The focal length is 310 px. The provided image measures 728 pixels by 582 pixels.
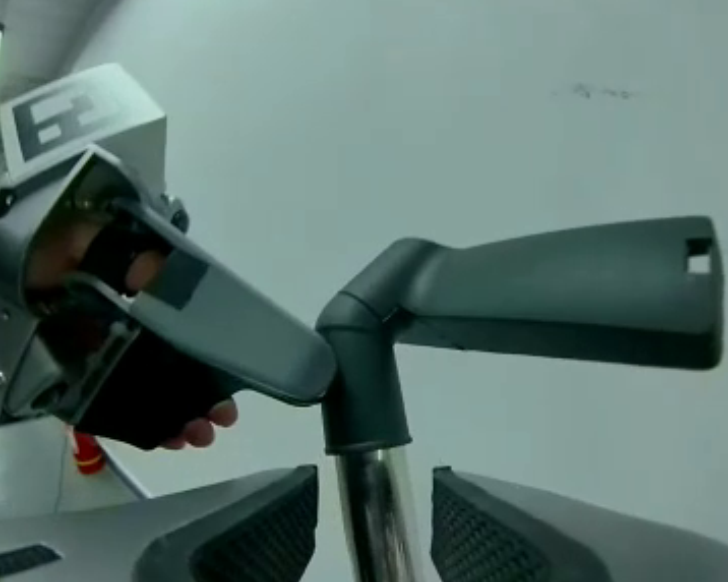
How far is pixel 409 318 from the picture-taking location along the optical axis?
0.127 m

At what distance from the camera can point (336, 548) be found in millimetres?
414

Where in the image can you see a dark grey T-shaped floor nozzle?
[558, 296]

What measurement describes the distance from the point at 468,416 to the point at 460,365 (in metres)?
0.062

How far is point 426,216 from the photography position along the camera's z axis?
0.333 meters

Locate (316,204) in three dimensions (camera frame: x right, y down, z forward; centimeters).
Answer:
(-6.4, -11.6, 40.3)

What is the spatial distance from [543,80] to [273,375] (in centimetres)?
36.9

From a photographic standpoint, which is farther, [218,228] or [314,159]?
[218,228]

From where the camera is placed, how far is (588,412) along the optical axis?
0.261 metres

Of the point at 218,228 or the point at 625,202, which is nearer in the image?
the point at 625,202

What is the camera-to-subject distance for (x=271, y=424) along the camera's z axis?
450 millimetres

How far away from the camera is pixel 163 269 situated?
0.095m

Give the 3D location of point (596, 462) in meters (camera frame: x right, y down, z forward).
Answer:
(0.254, 0.185, 0.256)

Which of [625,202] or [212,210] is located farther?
[212,210]

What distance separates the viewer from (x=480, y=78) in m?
0.291

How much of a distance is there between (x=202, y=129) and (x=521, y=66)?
54.6 centimetres

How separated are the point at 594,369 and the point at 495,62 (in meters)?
0.343

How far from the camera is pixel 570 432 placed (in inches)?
10.66
